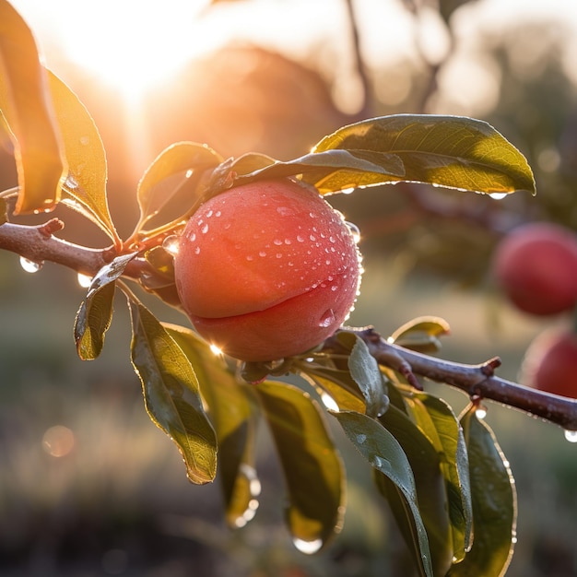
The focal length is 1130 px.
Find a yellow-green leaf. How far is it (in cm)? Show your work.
Pixel: (430, 153)
Opposite edges: (316, 146), (526, 162)
Size in pixels = sqrt((526 - 316)**2 + (162 - 146)**2) = 211 px
Real size ~ 7.6 cm
Depth = focal length * real size / size in pixels = 1130 * 7.6 / 211 = 40.7 cm
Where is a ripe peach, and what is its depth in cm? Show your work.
Pixel: (266, 269)
Opposite edges: (178, 291), (355, 249)
Size in pixels = sqrt((355 - 178)**2 + (291 - 249)**2) = 182 px
Real size ~ 6.4 cm
Depth = focal length * real size / size in pixels = 1130 * 6.4 / 182 = 39.7 cm
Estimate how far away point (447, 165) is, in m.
0.408
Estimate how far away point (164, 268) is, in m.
0.423
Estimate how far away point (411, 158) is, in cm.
40.5
